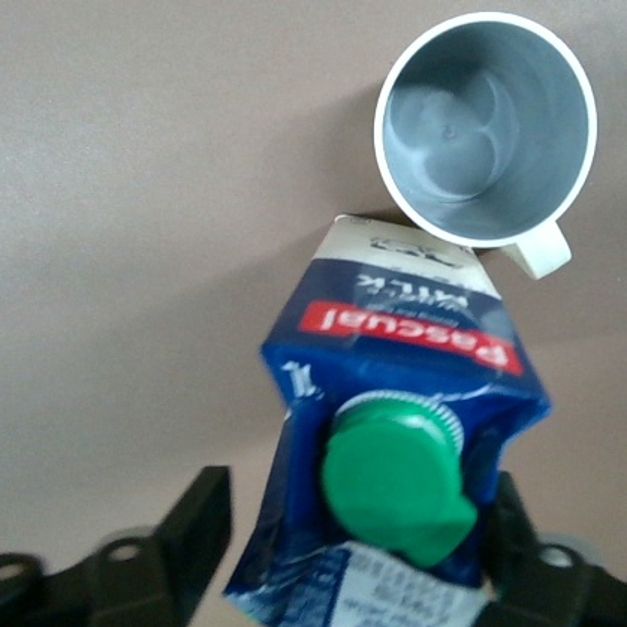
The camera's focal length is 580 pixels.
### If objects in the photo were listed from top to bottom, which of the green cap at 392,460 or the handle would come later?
The green cap.

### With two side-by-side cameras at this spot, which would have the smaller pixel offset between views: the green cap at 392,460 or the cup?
The cup.

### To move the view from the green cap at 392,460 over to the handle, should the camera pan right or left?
Right.

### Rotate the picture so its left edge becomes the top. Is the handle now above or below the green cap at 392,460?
Below.

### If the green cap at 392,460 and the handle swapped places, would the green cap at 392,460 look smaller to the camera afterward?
Yes.

